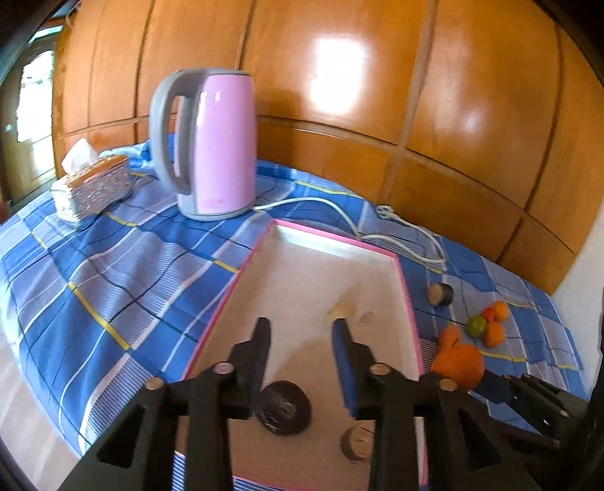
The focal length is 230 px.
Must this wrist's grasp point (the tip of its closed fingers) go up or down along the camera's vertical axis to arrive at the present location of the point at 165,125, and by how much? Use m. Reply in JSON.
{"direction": "up", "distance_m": 0.202}

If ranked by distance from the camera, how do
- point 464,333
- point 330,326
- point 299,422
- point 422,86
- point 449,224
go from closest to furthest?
point 299,422, point 330,326, point 464,333, point 422,86, point 449,224

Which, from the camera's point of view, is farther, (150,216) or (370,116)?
(370,116)

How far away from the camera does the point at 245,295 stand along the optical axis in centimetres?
22.7

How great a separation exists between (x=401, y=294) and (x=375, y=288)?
0.133 feet

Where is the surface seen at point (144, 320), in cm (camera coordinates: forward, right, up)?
(19.1, -15.6, -5.7)

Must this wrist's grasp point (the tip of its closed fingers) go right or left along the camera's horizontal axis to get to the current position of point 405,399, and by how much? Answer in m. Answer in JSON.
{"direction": "right", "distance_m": 0.034}

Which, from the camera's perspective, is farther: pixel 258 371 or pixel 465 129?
pixel 465 129

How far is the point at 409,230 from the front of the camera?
16.98 inches

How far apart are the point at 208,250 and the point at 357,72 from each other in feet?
1.44

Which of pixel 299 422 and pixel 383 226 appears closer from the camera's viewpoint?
pixel 299 422

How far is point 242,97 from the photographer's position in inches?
10.49

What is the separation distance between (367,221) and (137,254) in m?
0.40

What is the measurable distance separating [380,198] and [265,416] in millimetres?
482

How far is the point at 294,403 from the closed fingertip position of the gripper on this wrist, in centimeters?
6.6

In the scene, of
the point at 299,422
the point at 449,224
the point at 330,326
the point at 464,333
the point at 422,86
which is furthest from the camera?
the point at 449,224

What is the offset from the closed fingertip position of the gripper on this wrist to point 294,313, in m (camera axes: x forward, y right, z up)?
(0.106, -0.005, -0.018)

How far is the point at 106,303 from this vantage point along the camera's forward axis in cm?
19.0

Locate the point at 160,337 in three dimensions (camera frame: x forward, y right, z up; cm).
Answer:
(18.2, -13.1, -7.0)

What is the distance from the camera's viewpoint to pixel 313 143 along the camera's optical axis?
1.491 feet

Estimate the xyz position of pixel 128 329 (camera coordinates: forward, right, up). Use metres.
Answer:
(0.176, -0.168, -0.065)

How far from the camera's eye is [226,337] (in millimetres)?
188

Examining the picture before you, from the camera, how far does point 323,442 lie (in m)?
0.14

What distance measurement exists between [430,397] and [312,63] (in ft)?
1.77

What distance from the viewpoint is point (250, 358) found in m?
0.08

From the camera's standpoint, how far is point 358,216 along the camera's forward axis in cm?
44.6

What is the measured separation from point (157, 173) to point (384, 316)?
0.34 m
